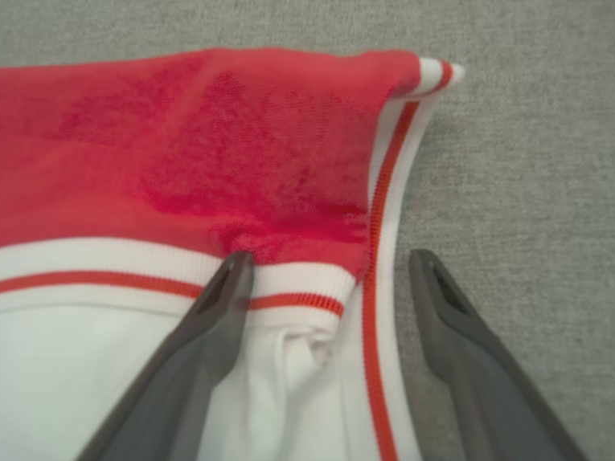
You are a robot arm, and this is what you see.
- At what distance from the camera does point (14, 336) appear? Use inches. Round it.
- Roughly 4 in.
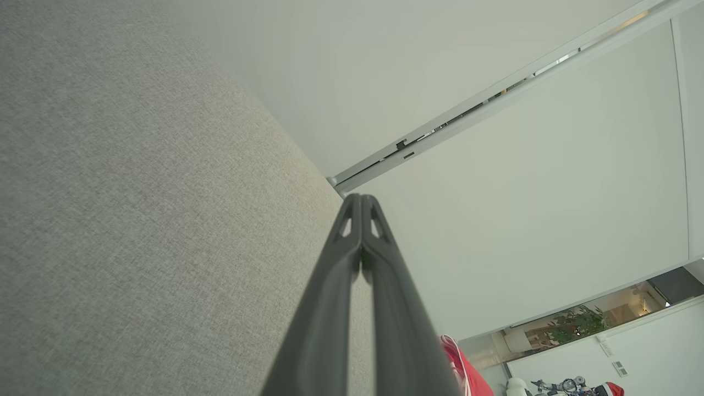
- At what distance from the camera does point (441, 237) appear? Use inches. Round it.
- Roughly 39 in.
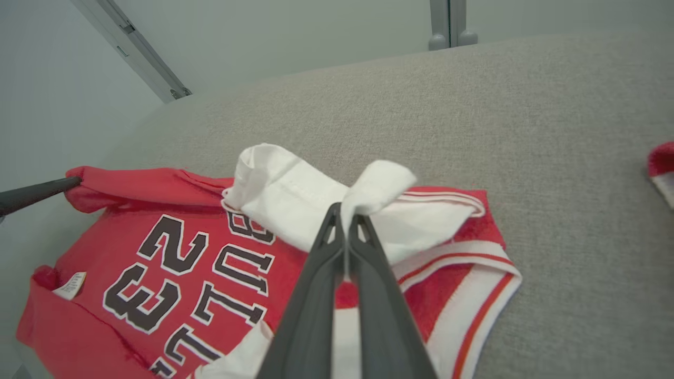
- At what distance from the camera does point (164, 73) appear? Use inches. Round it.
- Roughly 39 in.
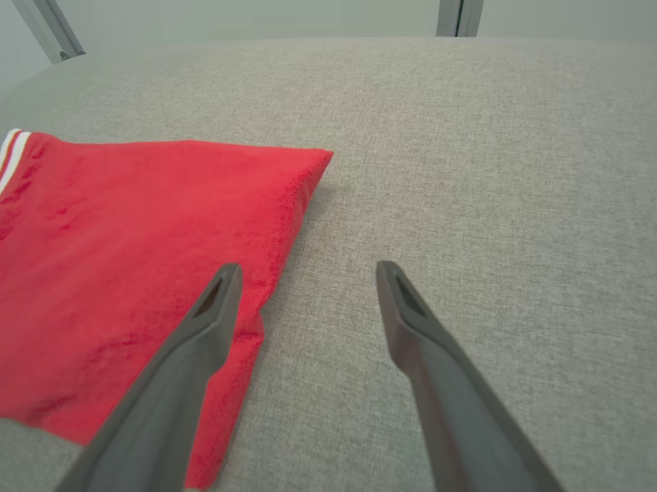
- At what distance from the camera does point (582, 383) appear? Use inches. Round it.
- Roughly 5 in.
